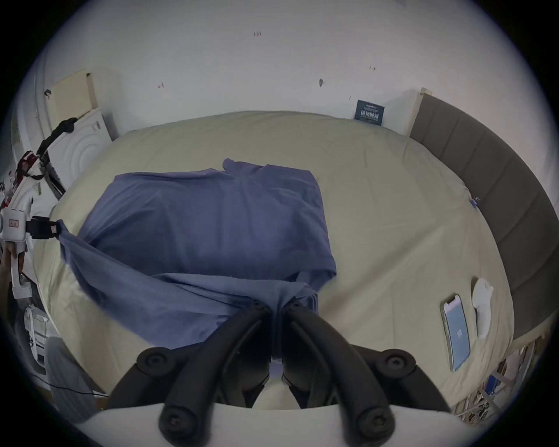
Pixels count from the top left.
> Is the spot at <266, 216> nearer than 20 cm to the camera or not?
No.
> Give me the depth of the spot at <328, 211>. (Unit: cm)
28.7 cm.
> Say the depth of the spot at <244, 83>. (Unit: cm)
66.6 cm.
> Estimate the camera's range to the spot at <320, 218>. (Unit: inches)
10.2 in.
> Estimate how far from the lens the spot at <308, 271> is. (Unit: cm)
20.9 cm.
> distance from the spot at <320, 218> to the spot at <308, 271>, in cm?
9.1 cm.
